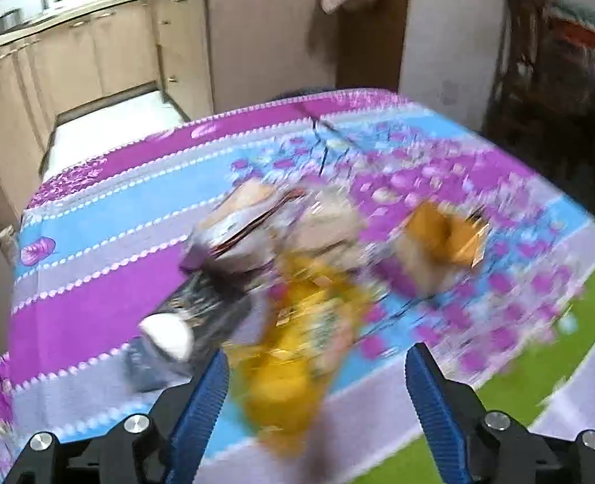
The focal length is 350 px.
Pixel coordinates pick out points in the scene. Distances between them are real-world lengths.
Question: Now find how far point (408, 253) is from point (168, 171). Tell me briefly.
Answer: The estimated distance from point (408, 253) to point (168, 171) is 26.0 centimeters.

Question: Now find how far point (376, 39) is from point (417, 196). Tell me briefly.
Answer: The estimated distance from point (376, 39) to point (417, 196) is 99.6 centimeters.

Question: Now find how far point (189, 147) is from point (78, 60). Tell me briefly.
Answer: The estimated distance from point (189, 147) to point (78, 60) is 233.8 centimeters.

